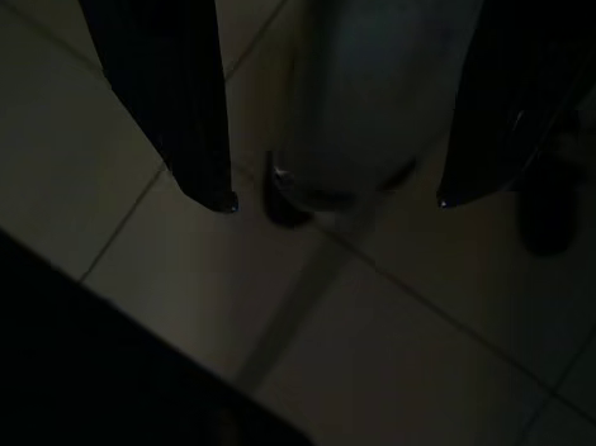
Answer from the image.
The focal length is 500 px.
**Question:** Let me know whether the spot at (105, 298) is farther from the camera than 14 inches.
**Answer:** yep

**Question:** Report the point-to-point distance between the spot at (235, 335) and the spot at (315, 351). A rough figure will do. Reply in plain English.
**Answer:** Measured point to point, the spot at (235, 335) and the spot at (315, 351) are 4 inches apart.

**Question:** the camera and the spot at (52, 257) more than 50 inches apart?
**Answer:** nope

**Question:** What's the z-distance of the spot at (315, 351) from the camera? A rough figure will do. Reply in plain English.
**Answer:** Measured from the camera, the spot at (315, 351) is 26 inches away.

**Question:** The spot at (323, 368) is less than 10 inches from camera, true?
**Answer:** nope

